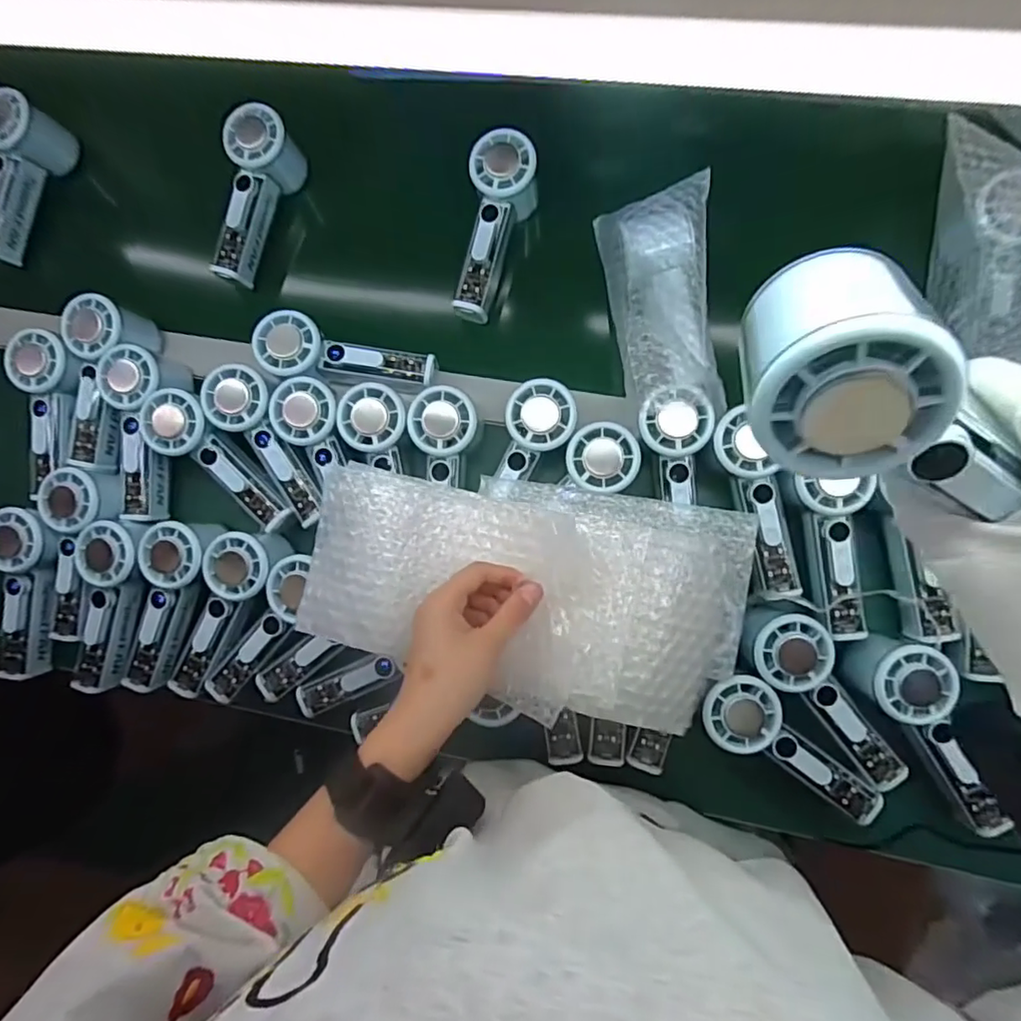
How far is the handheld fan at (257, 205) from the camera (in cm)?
54.8
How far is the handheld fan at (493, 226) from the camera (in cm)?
52.1
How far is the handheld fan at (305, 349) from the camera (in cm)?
50.5
